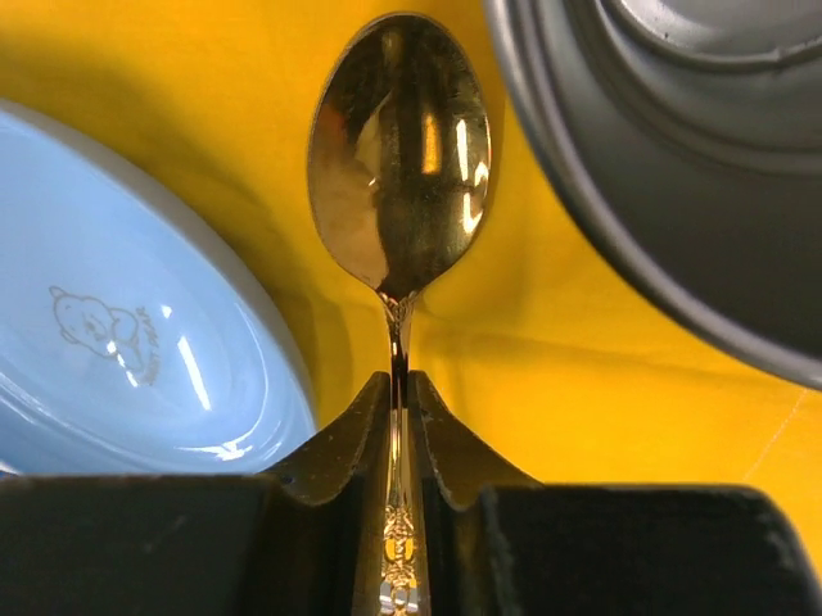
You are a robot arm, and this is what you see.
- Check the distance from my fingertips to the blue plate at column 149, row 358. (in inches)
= 4.3
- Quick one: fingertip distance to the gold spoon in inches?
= 2.7
